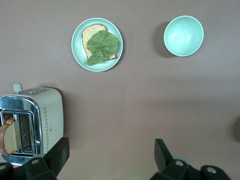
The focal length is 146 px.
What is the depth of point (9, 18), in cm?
58.0
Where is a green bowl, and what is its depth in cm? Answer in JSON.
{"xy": [183, 35], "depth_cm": 54.2}
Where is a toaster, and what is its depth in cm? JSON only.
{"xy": [32, 125], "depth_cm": 47.7}
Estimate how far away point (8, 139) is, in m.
0.453
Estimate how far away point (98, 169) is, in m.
0.689
